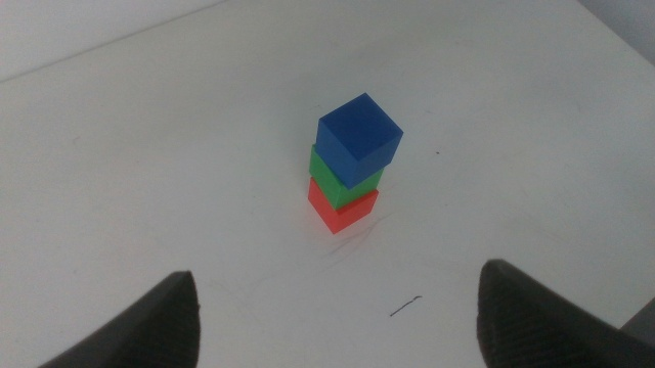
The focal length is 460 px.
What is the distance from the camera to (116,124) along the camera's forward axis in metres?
0.543

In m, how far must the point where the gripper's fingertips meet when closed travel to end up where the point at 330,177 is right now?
0.297

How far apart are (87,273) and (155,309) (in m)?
0.419

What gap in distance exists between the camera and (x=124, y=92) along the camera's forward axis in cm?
56.7

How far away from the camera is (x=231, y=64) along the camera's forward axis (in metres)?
0.602

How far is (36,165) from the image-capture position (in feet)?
1.671

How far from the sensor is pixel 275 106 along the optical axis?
574mm

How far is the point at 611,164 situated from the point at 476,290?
247 mm

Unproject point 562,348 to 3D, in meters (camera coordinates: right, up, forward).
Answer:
(0.040, -0.028, 0.081)

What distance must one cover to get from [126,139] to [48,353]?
0.236 metres

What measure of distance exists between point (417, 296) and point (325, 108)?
9.99 inches

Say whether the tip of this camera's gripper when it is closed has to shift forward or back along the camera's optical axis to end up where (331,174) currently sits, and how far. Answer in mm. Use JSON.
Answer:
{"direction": "forward", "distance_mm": 288}

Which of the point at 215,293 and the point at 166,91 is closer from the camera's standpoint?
the point at 215,293

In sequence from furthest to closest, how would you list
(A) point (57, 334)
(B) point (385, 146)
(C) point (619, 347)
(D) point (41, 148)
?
1. (D) point (41, 148)
2. (A) point (57, 334)
3. (B) point (385, 146)
4. (C) point (619, 347)

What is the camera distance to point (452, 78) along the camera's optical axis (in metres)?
0.615

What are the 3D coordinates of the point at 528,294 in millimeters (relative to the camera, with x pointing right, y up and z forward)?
(40, -22, 95)

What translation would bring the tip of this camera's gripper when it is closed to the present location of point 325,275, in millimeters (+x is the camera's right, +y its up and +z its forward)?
(-10, -62, 352)

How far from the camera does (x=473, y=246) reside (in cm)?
49.6

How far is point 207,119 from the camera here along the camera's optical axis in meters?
0.557

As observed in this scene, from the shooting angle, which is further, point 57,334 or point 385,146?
point 57,334

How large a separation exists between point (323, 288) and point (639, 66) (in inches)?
21.31

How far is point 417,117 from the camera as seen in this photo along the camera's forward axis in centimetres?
57.9

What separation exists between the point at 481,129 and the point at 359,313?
0.279 metres

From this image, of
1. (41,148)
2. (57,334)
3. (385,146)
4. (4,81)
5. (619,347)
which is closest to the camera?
(619,347)

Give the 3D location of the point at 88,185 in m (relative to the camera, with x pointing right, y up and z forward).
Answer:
(-0.263, 0.001, 0.502)

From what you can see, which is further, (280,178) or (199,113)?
(199,113)

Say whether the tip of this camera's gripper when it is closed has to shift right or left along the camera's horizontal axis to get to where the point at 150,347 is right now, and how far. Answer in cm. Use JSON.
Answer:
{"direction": "left", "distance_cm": 3.9}
